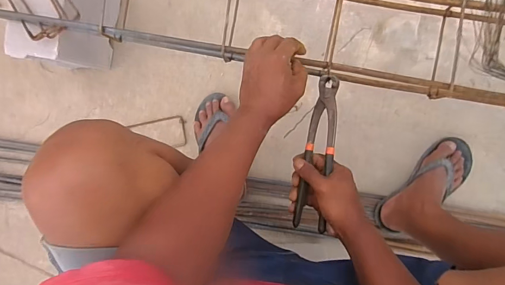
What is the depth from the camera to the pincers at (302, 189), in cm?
50.5
